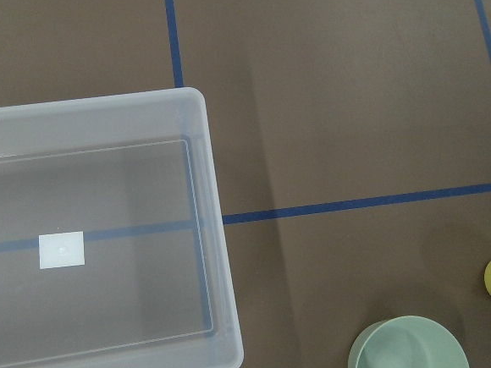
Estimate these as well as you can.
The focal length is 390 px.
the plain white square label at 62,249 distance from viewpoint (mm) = 410
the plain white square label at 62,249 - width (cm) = 5
